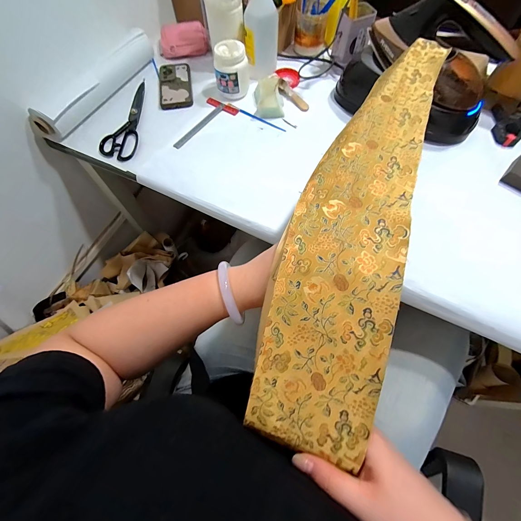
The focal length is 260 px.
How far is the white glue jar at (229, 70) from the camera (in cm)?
60.1
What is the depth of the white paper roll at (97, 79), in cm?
60.6
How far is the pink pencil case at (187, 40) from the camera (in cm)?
71.0
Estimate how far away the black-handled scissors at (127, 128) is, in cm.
60.1
